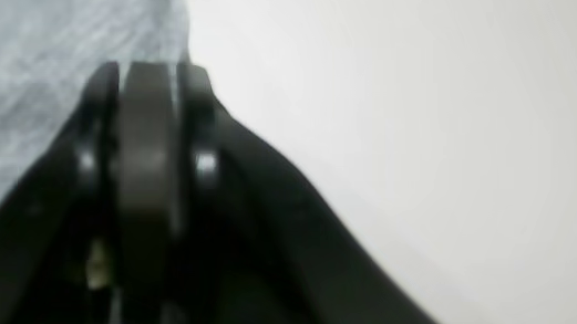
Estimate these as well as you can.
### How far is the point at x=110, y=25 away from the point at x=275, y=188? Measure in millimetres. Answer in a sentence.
My estimate is 71 mm.

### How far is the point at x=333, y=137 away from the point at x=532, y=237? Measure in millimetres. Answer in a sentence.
My estimate is 53 mm.

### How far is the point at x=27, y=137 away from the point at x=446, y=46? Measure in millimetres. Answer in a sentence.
My estimate is 105 mm.

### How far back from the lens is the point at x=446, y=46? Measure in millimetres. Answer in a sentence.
That's 161 mm.

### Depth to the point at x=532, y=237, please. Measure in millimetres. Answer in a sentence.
Its depth is about 161 mm.

